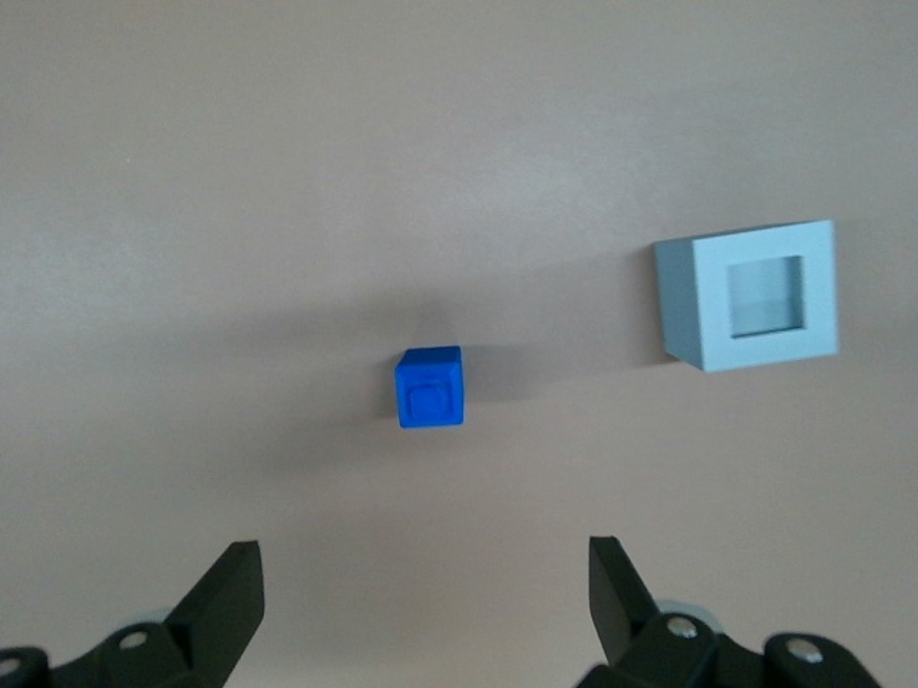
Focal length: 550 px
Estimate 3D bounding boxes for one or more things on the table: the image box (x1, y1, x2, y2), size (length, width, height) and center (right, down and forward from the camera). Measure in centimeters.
- light blue box: [654, 221, 839, 371]; [9.7, 9.1, 8.2]; [20.2, -3.8, 40.2] cm
- blue cube: [394, 345, 465, 429]; [4.9, 4.6, 7.9]; [-1.9, 2.8, 41.8] cm

